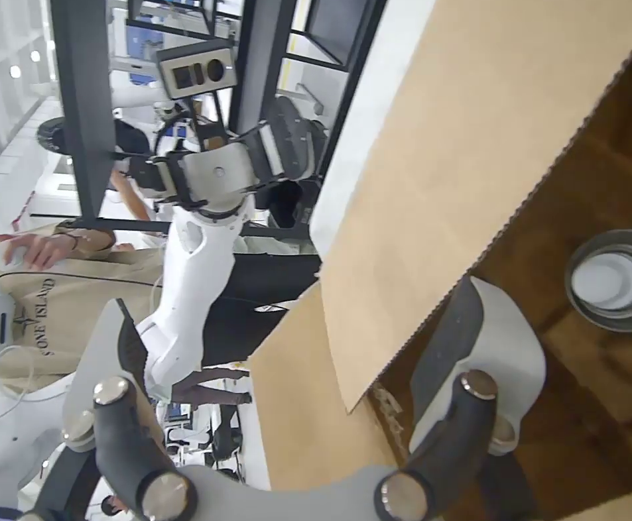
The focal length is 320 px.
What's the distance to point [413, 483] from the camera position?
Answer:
5.6 centimeters
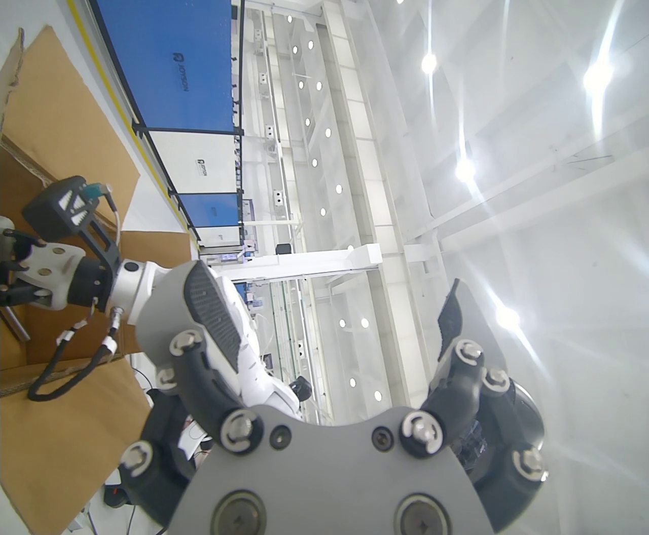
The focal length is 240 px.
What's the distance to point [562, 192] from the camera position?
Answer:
312.3 centimeters
